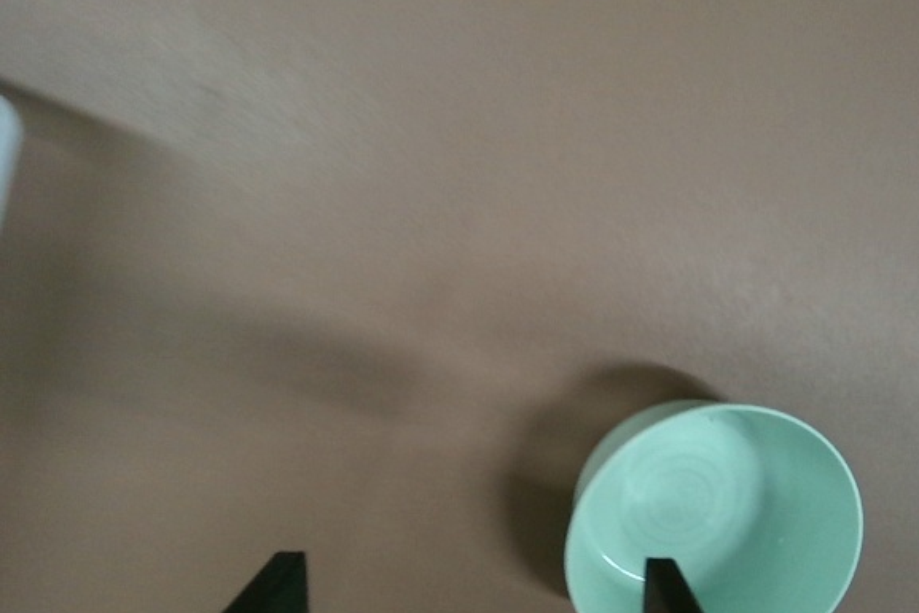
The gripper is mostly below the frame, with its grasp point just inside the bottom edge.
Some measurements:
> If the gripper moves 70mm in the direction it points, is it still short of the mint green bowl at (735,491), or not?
Yes
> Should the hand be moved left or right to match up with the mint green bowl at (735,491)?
Right, no doubt.
